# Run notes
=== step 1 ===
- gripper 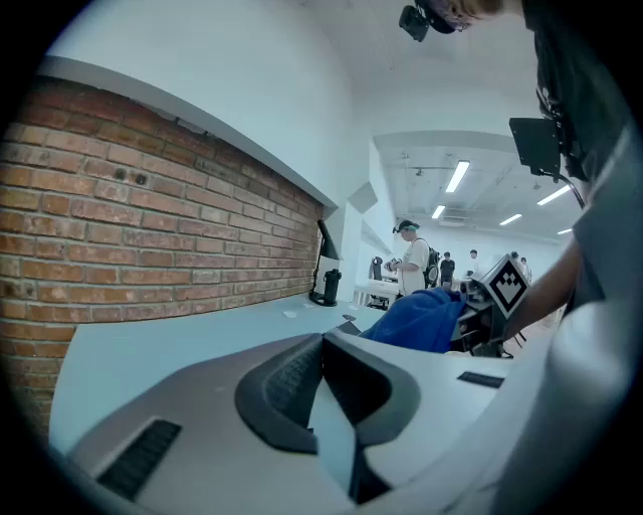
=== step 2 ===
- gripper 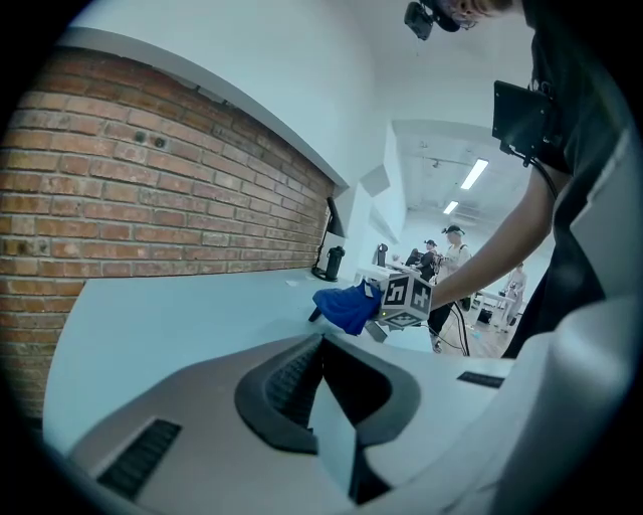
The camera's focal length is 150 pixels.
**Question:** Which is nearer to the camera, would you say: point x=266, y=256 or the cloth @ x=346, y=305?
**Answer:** the cloth @ x=346, y=305

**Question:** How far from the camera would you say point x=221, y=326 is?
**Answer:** approx. 29.4 cm

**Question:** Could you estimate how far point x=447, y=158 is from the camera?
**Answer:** approx. 227.7 cm

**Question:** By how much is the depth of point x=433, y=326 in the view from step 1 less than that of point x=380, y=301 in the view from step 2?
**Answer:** 14.9 cm

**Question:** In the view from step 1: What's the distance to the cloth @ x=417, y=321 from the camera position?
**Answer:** approx. 16.2 cm

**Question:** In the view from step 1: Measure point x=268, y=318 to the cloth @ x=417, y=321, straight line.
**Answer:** approx. 56.0 cm

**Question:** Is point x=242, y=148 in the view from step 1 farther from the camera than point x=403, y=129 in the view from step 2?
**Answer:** no

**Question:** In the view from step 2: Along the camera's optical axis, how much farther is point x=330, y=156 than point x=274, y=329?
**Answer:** approx. 44.1 cm

